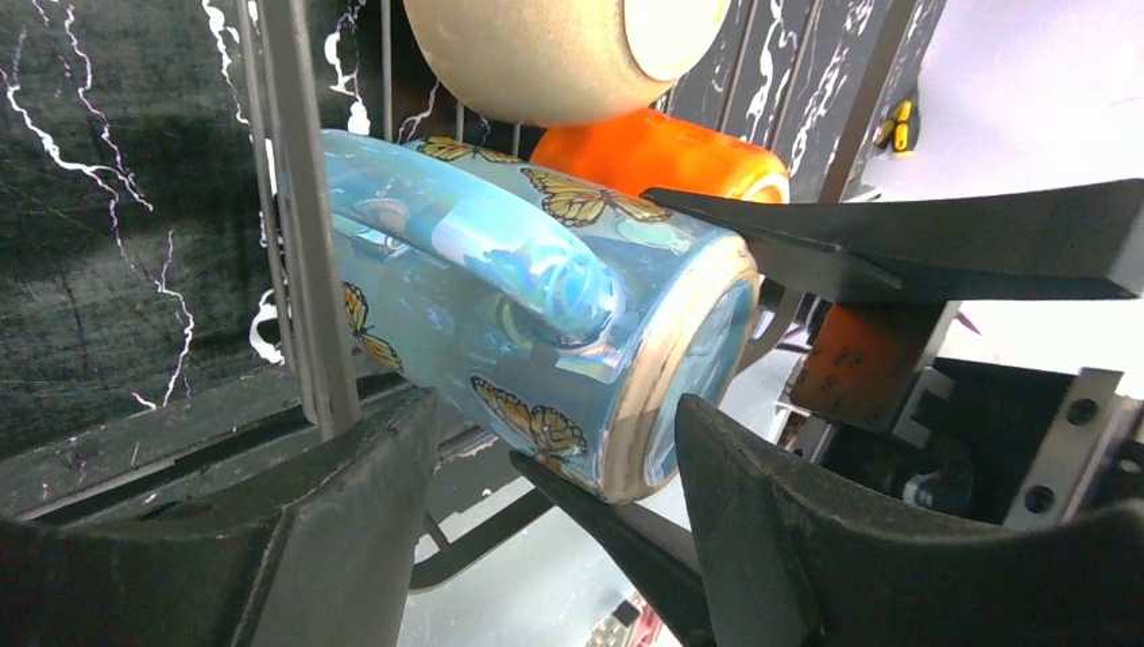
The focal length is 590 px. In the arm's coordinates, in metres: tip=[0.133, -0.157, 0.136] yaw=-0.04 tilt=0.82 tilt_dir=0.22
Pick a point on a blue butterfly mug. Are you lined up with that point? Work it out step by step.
Blue butterfly mug: at (549, 299)
Where the gripper would land if lowered straight down: (552, 398)
Gap right in the image ≈ -0.004 m
Gap up in the image ≈ 0.036 m
Image right, in the arm's axes = (cos(yaw), sin(yaw)) = (cos(-0.04), sin(-0.04)) = (0.999, -0.040)
Image up, in the arm's axes = (-sin(yaw), cos(yaw)) = (0.040, 0.999)
Move = gap right × image right + gap up × image up = -0.004 × (0.999, -0.040) + 0.036 × (0.040, 0.999) = (-0.003, 0.036) m
Goal = tip + move = (0.133, -0.157) + (-0.003, 0.036) = (0.130, -0.121) m
Length of the move = √((-0.003)² + 0.036²) = 0.036 m
Lined up (within 0.02 m)? 0.036 ≥ 0.02, so no
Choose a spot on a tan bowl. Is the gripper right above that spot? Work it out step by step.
Tan bowl: at (541, 61)
Where the gripper would land if lowered straight down: (552, 398)
Gap right in the image ≈ 0.045 m
Gap up in the image ≈ 0.064 m
Image right, in the arm's axes = (cos(yaw), sin(yaw)) = (cos(-0.04), sin(-0.04)) = (0.999, -0.040)
Image up, in the arm's axes = (-sin(yaw), cos(yaw)) = (0.040, 0.999)
Move = gap right × image right + gap up × image up = 0.045 × (0.999, -0.040) + 0.064 × (0.040, 0.999) = (0.048, 0.062) m
Goal = tip + move = (0.133, -0.157) + (0.048, 0.062) = (0.181, -0.095) m
Length of the move = √(0.048² + 0.062²) = 0.078 m
Lined up (within 0.02 m)? 0.078 ≥ 0.02, so no
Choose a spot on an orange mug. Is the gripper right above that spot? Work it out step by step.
Orange mug: at (641, 151)
Where the gripper would land if lowered straight down: (552, 398)
Gap right in the image ≈ 0.093 m
Gap up in the image ≈ 0.025 m
Image right, in the arm's axes = (cos(yaw), sin(yaw)) = (cos(-0.04), sin(-0.04)) = (0.999, -0.040)
Image up, in the arm's axes = (-sin(yaw), cos(yaw)) = (0.040, 0.999)
Move = gap right × image right + gap up × image up = 0.093 × (0.999, -0.040) + 0.025 × (0.040, 0.999) = (0.094, 0.021) m
Goal = tip + move = (0.133, -0.157) + (0.094, 0.021) = (0.227, -0.136) m
Length of the move = √(0.094² + 0.021²) = 0.096 m
Lined up (within 0.02 m)? 0.096 ≥ 0.02, so no
